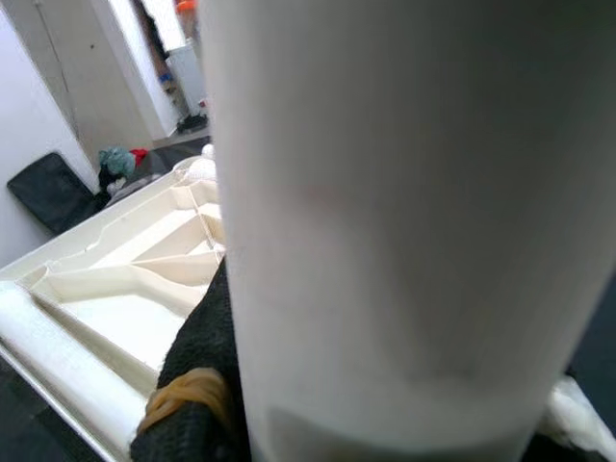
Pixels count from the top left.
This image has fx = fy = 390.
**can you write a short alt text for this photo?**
a close-up of a large pale object blocking much of the view, with a ribbed cream plastic piece and a cluttered room behind it.

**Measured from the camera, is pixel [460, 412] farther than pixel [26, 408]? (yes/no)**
No.

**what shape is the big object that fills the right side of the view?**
it looks like a smooth cylinder that tapers slightly toward the bottom.

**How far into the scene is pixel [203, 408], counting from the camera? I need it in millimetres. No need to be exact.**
64

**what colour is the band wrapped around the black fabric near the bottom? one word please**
tan

